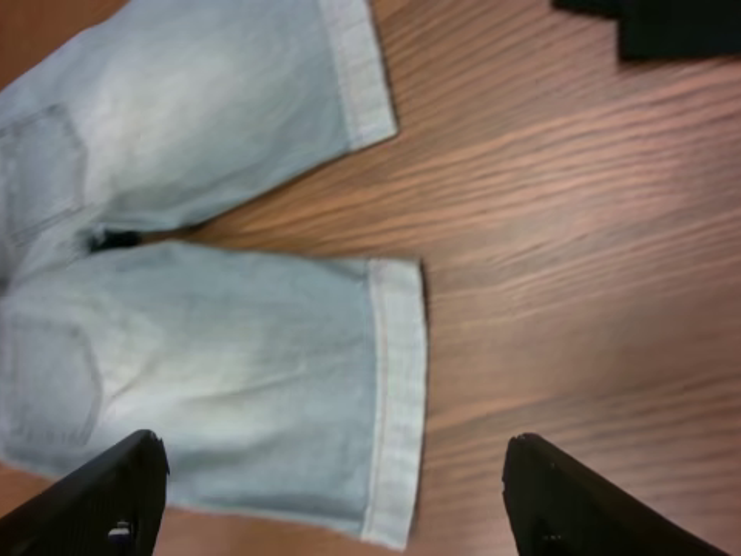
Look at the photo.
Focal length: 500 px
Dragging the faded denim shorts located at (247, 352) to the right in the image: toward the centre or away from the centre?
Answer:
Toward the centre
In photo terms, if a rope tied to the faded denim shorts located at (247, 352) is pulled rightwards, does the faded denim shorts located at (247, 352) move away from the centre or toward the centre?
Answer:
Toward the centre
Would pulling the black garment located at (669, 28) to the right bring it closer to the centre of the photo?
Answer:
No
